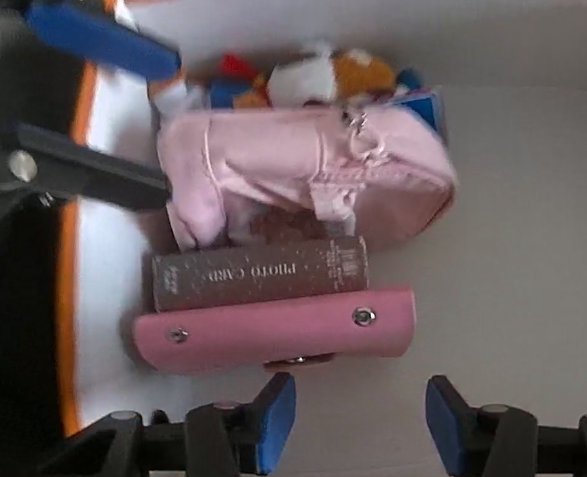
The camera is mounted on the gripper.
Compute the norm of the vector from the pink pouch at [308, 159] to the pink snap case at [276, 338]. About 0.074 m.
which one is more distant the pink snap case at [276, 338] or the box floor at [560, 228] The box floor.
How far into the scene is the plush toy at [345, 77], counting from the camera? About 0.215 m.
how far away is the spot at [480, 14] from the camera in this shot About 0.188 m.
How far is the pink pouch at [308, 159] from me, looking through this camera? About 0.193 m.
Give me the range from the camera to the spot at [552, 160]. About 0.219 m.
